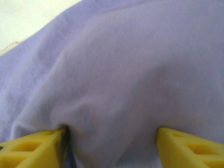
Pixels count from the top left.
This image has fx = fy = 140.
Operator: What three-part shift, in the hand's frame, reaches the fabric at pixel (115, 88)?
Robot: Right 0.1 cm; up 3.3 cm; forward 0.4 cm.
